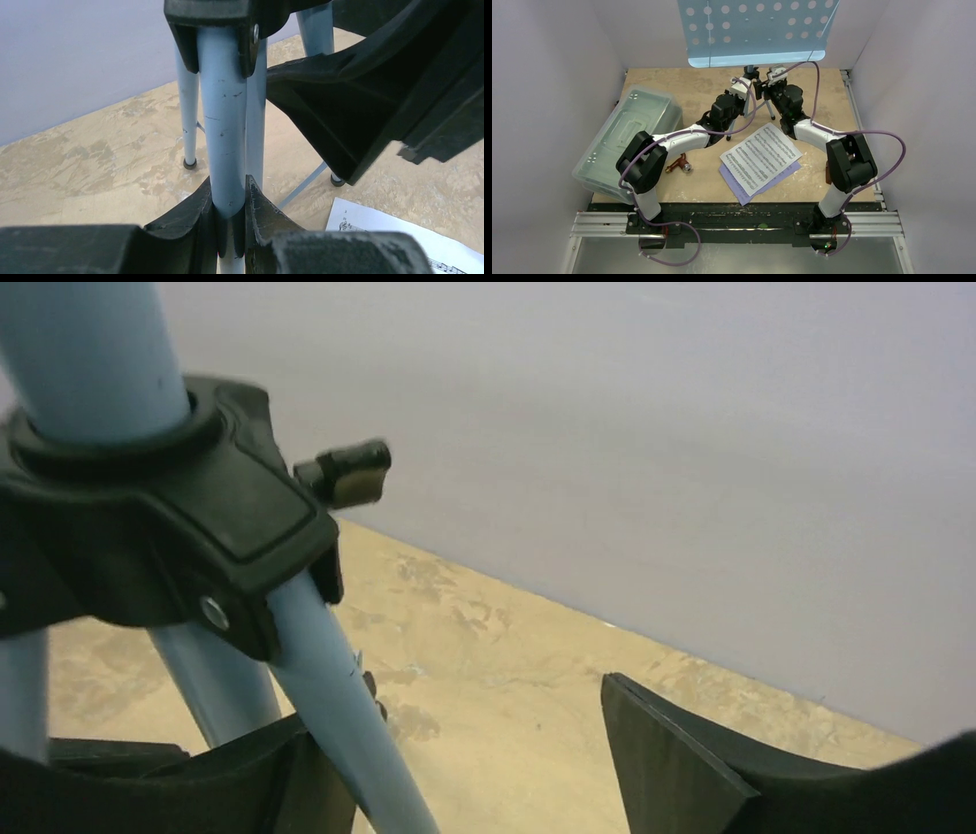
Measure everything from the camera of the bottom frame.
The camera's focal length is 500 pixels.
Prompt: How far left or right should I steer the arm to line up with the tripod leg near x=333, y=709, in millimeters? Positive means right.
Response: -28

